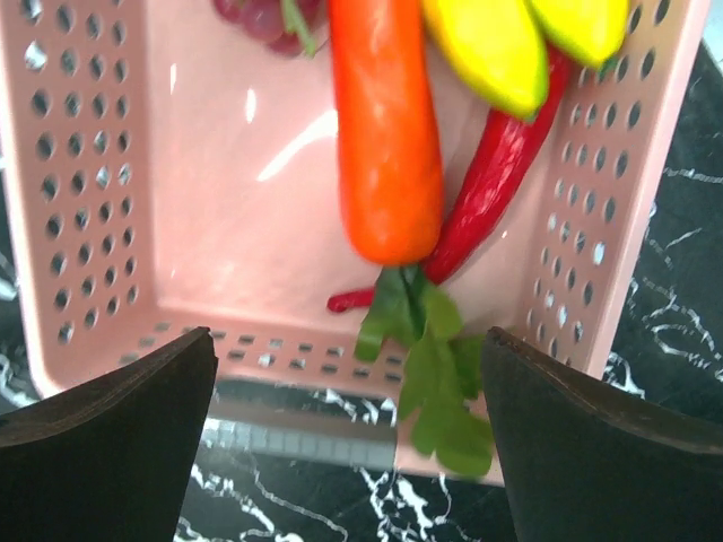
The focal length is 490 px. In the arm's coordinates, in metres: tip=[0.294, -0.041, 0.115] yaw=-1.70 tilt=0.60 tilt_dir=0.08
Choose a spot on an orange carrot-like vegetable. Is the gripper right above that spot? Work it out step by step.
Orange carrot-like vegetable: pixel (389, 153)
Spot straight below the gripper: (374, 257)
Error right in the image ≈ 0.009 m
Error up in the image ≈ 0.054 m
Image right, in the arm's axes = (cos(yaw), sin(yaw)) = (cos(-1.70), sin(-1.70)) = (-0.129, -0.992)
Image up, in the arm's axes = (-sin(yaw), cos(yaw)) = (0.992, -0.129)
Move = error right × image right + error up × image up = 0.009 × (-0.129, -0.992) + 0.054 × (0.992, -0.129) = (0.052, -0.016) m
New position = tip + move = (0.294, -0.041) + (0.052, -0.016) = (0.346, -0.057) m
Length of the move = √(0.052² + (-0.016)²) = 0.054 m
Lined up (within 0.02 m)? 0.054 ≥ 0.02, so no
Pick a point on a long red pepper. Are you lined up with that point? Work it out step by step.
Long red pepper: pixel (512, 138)
Spot straight below the gripper: (374, 257)
Error right in the image ≈ 0.057 m
Error up in the image ≈ 0.058 m
Image right, in the arm's axes = (cos(yaw), sin(yaw)) = (cos(-1.70), sin(-1.70)) = (-0.129, -0.992)
Image up, in the arm's axes = (-sin(yaw), cos(yaw)) = (0.992, -0.129)
Move = error right × image right + error up × image up = 0.057 × (-0.129, -0.992) + 0.058 × (0.992, -0.129) = (0.050, -0.064) m
New position = tip + move = (0.294, -0.041) + (0.050, -0.064) = (0.344, -0.105) m
Length of the move = √(0.050² + (-0.064)²) = 0.081 m
Lined up (within 0.02 m)? 0.081 ≥ 0.02, so no
